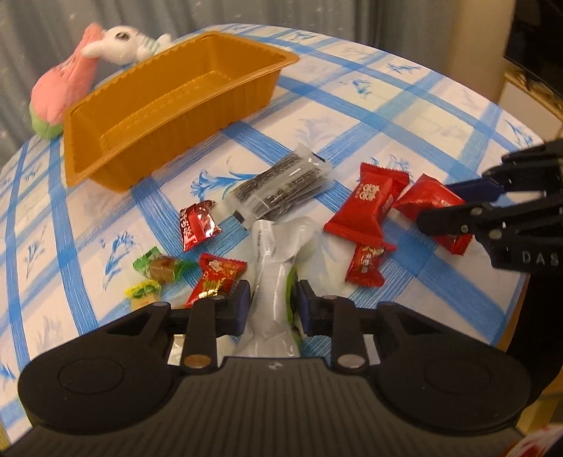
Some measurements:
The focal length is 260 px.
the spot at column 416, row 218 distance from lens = 16.3 centimetres
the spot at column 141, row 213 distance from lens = 23.1 centimetres
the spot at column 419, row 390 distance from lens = 4.4 centimetres
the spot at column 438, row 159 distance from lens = 22.4 centimetres
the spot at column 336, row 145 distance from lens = 24.8 centimetres
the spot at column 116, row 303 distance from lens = 18.1 centimetres
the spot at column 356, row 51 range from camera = 38.6 centimetres
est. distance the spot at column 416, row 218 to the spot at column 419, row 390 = 14.2 centimetres
